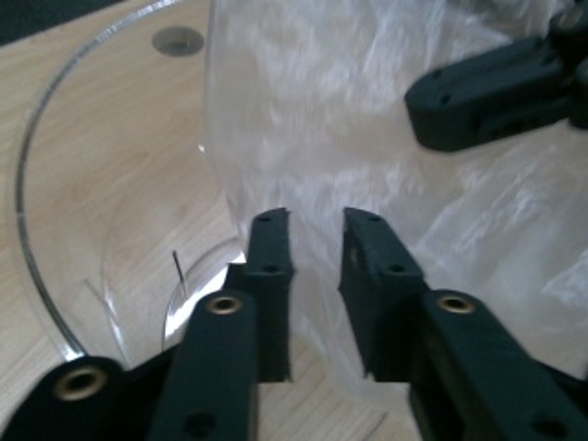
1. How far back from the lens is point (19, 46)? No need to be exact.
34 cm.
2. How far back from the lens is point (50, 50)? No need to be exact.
34 cm.
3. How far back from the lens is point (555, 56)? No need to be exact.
12 cm.
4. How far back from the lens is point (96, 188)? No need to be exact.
27 cm.
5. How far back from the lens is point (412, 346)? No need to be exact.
8 cm.
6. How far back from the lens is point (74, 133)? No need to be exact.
29 cm.
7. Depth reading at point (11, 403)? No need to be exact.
19 cm.
